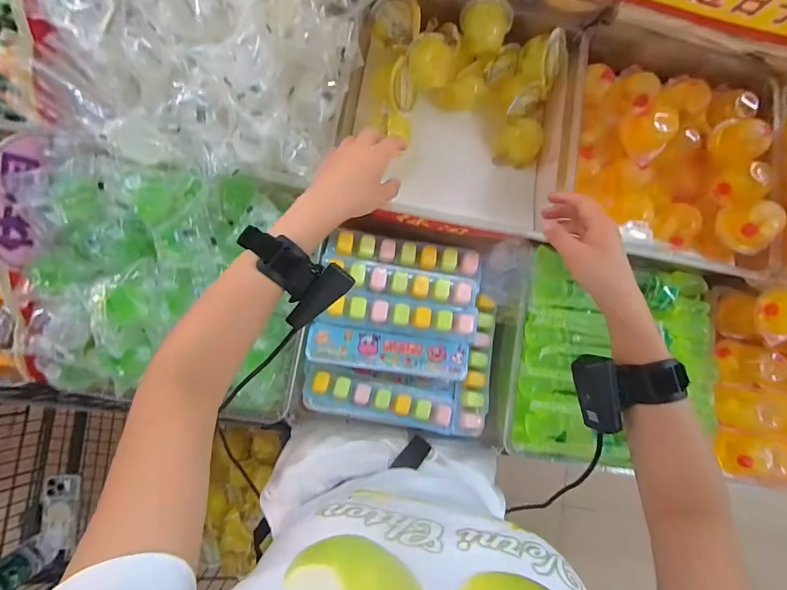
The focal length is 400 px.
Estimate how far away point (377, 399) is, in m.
0.554
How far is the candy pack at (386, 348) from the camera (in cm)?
55.4
